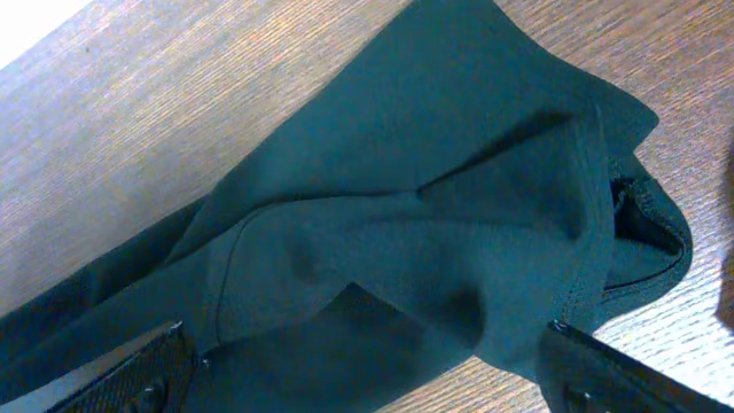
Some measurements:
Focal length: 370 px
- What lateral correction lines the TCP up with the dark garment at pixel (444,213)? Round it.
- 4 cm to the right.
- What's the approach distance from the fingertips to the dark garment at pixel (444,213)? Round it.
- 8 cm.
